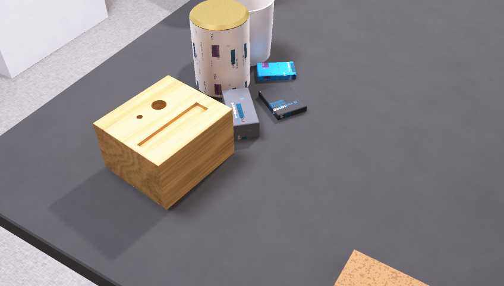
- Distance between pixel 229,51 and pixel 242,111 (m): 0.076
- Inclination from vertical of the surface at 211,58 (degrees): 0
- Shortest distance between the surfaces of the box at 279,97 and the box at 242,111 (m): 0.017
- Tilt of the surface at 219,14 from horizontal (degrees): 0
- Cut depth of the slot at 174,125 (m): 0.005
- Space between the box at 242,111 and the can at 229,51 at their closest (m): 0.009
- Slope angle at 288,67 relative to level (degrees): 0
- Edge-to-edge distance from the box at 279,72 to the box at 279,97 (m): 0.018
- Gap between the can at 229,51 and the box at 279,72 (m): 0.012
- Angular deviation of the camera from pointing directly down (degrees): 46
